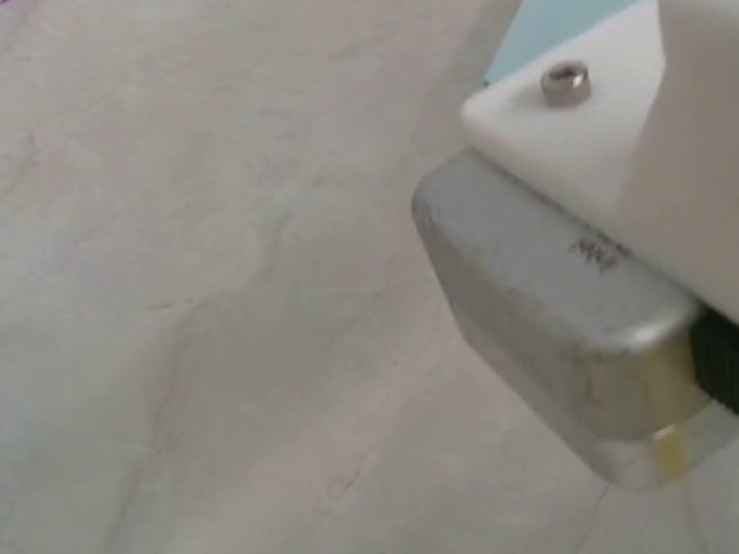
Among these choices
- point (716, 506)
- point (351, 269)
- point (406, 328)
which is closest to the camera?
point (716, 506)

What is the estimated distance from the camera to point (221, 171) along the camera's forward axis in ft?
1.33

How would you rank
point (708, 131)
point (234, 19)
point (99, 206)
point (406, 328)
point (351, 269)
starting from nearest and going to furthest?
point (708, 131)
point (406, 328)
point (351, 269)
point (99, 206)
point (234, 19)

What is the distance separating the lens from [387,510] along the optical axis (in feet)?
0.93

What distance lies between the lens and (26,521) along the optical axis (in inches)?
11.54

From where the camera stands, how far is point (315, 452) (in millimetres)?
300

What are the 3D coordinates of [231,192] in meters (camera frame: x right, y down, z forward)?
(-0.062, -0.039, 0.395)

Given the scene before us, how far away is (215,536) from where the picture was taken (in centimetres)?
28.3

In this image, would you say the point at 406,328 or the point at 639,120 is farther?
the point at 406,328

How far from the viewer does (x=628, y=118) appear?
8.2 centimetres

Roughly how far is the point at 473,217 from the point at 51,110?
405mm

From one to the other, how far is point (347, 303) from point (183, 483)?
97mm

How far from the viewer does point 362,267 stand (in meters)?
0.36

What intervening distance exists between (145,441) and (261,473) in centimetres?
4.6

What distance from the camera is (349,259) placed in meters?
0.36

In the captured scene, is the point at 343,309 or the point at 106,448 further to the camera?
the point at 343,309

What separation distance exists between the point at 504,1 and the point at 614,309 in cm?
45.2

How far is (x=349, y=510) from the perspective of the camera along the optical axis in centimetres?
28.4

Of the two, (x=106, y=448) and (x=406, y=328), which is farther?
(x=406, y=328)

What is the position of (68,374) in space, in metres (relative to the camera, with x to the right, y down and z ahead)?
(-0.115, 0.038, 0.333)

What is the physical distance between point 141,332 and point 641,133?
29.7 centimetres

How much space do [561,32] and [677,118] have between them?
343mm

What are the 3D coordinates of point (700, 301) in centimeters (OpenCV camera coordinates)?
(2.9, 0.2, 7.0)
